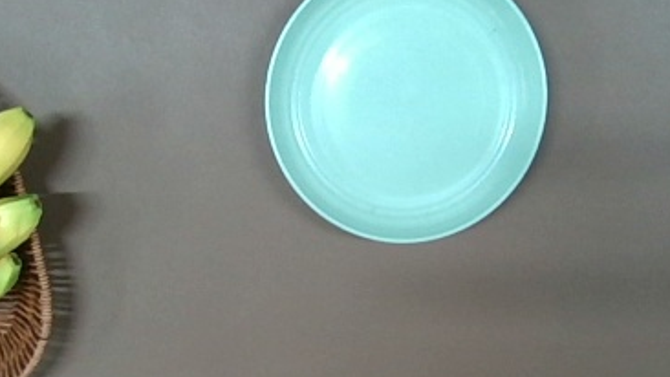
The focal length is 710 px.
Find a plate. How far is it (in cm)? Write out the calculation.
Location: (407, 79)
Edges: (266, 98), (546, 98)
Apparent size = 546 - 266 = 280 px
True size ~ 19.8 cm
Depth = focal length * true size / apparent size = 710 * 19.8 / 280 = 50.2 cm
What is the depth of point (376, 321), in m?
0.573
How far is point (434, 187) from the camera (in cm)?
53.4
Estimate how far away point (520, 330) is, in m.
0.573
